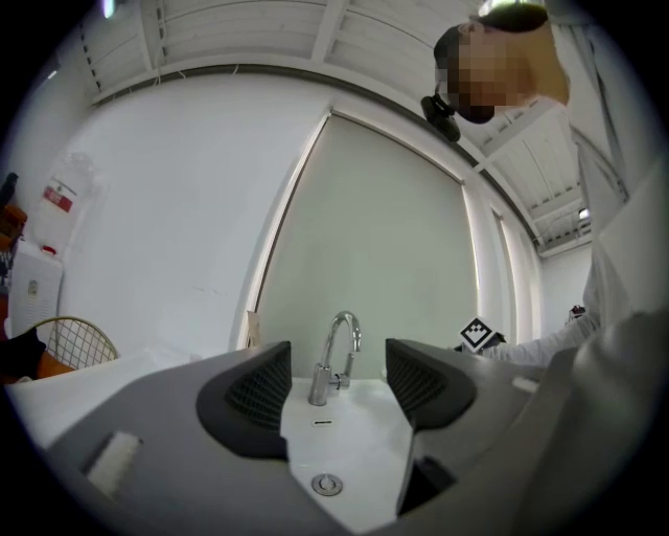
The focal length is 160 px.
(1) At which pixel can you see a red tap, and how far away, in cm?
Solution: Not in the image.
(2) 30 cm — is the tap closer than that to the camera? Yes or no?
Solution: No.
